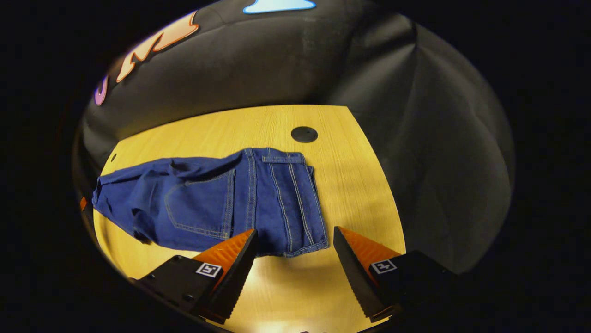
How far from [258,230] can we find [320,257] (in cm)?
8.7

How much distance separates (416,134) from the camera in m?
0.398

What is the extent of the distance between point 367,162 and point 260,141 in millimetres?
218

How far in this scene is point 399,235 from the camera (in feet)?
0.557

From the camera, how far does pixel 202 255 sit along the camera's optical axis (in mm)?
78

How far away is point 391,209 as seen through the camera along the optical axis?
20.0 centimetres

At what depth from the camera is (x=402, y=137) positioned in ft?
1.536

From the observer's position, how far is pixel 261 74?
12.11 inches

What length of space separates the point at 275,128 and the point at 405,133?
49.6 centimetres

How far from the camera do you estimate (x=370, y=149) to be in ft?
0.946

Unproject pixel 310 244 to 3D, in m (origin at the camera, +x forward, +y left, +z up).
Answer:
(0.159, -0.020, -0.101)

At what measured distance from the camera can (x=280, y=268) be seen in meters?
0.145

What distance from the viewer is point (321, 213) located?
0.186 meters

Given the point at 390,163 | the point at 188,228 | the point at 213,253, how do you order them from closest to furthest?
the point at 213,253, the point at 188,228, the point at 390,163

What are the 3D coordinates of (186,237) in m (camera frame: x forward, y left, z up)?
(0.152, 0.158, -0.110)

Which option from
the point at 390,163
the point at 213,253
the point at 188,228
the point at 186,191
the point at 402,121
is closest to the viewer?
the point at 213,253

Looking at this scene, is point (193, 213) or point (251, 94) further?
point (251, 94)

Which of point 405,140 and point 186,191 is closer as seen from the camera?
point 186,191

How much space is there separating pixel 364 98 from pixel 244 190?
1.562 feet

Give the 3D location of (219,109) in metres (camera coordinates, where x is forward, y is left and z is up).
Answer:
(0.383, 0.234, 0.214)

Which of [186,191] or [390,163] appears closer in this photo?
[186,191]

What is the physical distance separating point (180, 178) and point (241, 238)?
0.175 meters

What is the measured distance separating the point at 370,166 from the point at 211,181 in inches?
11.04
